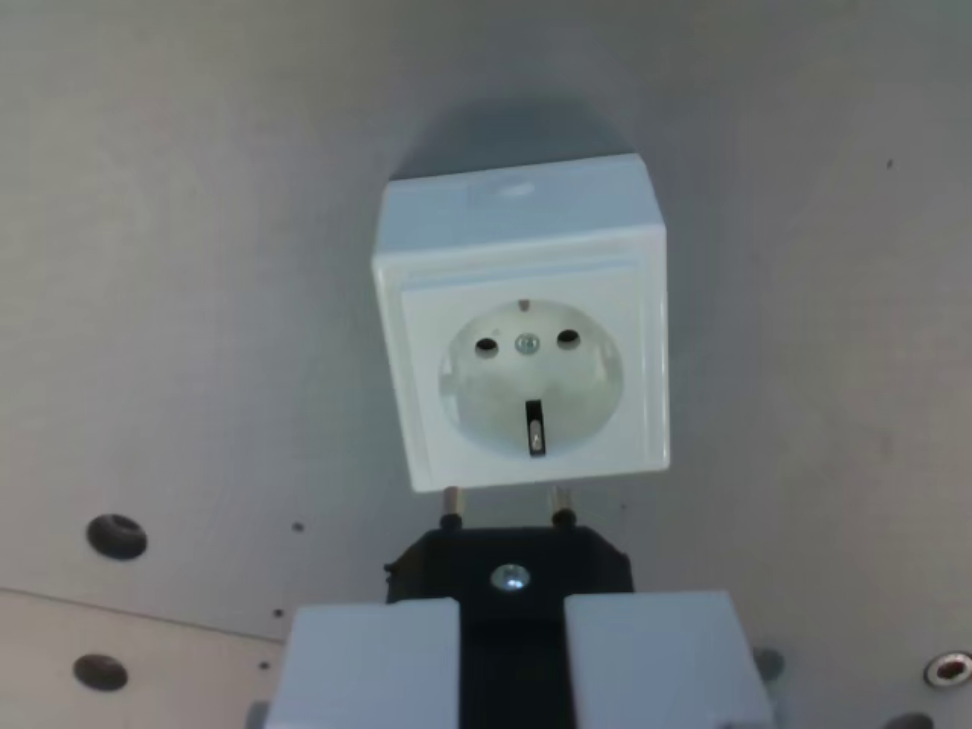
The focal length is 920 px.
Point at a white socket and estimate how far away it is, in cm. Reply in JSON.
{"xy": [521, 274], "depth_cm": 18.8}
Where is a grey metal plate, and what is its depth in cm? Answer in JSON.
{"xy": [201, 152], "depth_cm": 22.6}
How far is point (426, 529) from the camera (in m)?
0.28
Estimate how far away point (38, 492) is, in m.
0.28
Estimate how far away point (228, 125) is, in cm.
22.3
